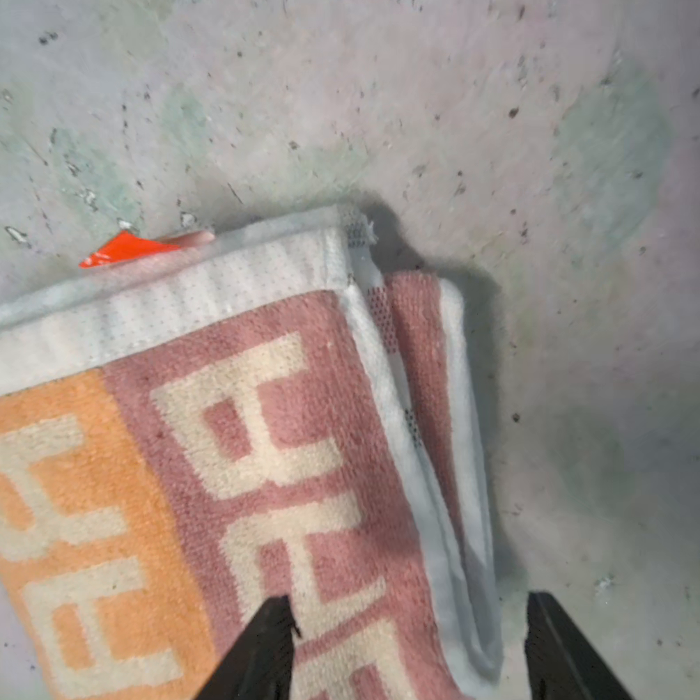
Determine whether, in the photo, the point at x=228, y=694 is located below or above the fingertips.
below

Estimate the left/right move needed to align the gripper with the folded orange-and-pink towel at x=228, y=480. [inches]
left: 1.8 inches

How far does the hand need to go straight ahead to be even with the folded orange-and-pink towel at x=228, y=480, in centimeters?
approx. 3.7 centimeters

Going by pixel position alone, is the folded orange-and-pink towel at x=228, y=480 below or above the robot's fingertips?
above

